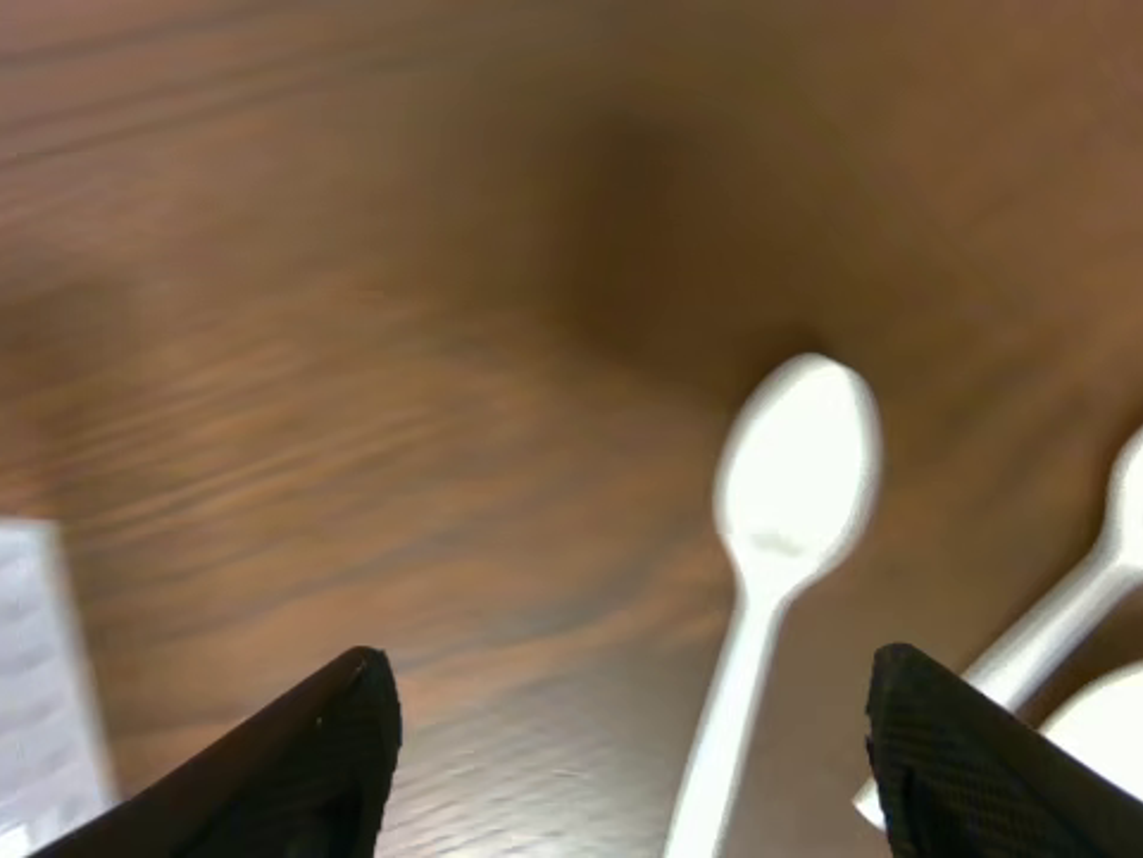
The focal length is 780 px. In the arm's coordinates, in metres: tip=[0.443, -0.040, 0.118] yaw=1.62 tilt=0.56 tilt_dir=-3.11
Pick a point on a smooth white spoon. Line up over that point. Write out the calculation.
Smooth white spoon: at (1141, 725)
Spot straight below the gripper: (615, 605)
Offset right in the image: about 0.150 m
Offset up in the image: about -0.033 m
Image right, in the arm's axes = (cos(yaw), sin(yaw)) = (cos(1.62), sin(1.62)) = (-0.049, 0.999)
Image up, in the arm's axes = (-sin(yaw), cos(yaw)) = (-0.999, -0.049)
Move = offset right * image right + offset up * image up = 0.150 * (-0.049, 0.999) + (-0.033) * (-0.999, -0.049) = (0.026, 0.151) m
New position = tip + move = (0.443, -0.040) + (0.026, 0.151) = (0.469, 0.111) m
Distance to move = sqrt(0.026^2 + 0.151^2) = 0.153 m
Lined up before the move (within 0.02 m)? 0.153 >= 0.02, so no
